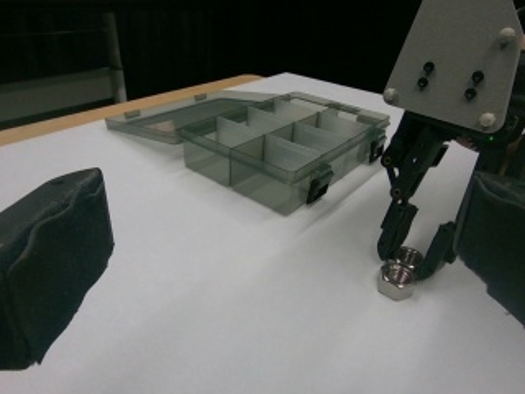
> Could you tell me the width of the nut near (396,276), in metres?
0.022
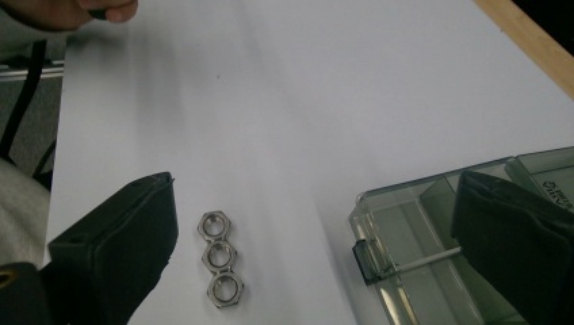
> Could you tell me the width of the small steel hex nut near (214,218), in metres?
0.023
